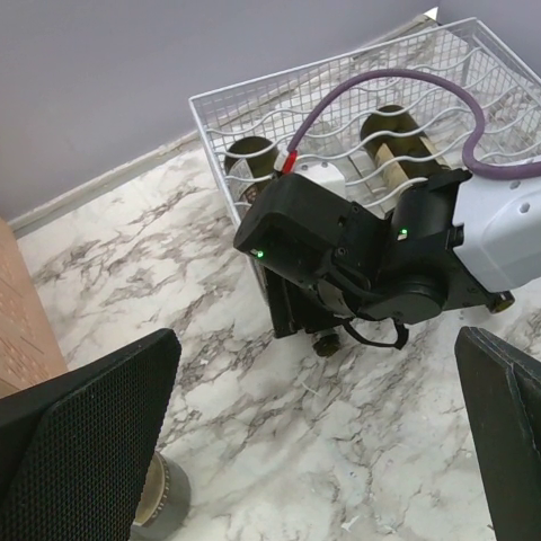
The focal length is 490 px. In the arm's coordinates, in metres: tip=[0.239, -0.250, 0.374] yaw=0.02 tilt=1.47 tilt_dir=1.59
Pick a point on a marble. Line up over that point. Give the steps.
Marble: pixel (315, 389)
Spot straight below the gripper: (338, 519)
Gap right in the picture ≈ -0.025 m
Gap up in the picture ≈ 0.124 m
Picture right, in the arm's axes = (cos(yaw), sin(yaw)) = (cos(0.02), sin(0.02)) = (1.000, 0.020)
Picture up, in the arm's axes = (-sin(yaw), cos(yaw)) = (-0.020, 1.000)
Move = gap right * picture right + gap up * picture up = -0.025 * (1.000, 0.020) + 0.124 * (-0.020, 1.000) = (-0.027, 0.123) m
New position = tip + move = (0.239, -0.250) + (-0.027, 0.123) = (0.212, -0.127) m
Length of the move = sqrt((-0.027)^2 + 0.123^2) = 0.126 m
Lined up before the move (within 0.02 m)? 0.126 >= 0.02, so no
